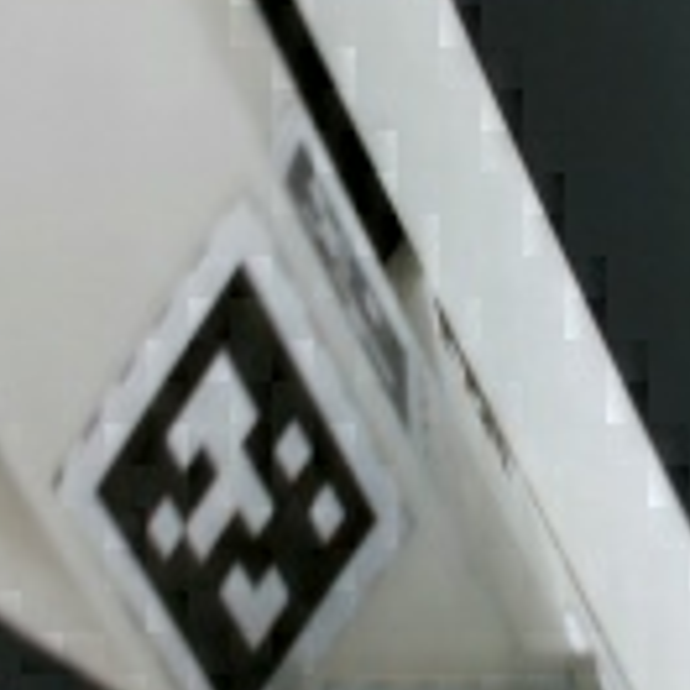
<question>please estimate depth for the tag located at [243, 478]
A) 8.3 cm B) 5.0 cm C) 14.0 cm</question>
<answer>A</answer>
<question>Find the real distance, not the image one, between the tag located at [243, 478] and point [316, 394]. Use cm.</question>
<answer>0.9 cm.</answer>
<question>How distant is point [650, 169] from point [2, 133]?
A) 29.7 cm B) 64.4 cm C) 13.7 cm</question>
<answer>C</answer>
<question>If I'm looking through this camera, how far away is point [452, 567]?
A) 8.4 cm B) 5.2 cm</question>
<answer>A</answer>
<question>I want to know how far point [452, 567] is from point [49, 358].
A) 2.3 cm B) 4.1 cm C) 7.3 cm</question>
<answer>B</answer>
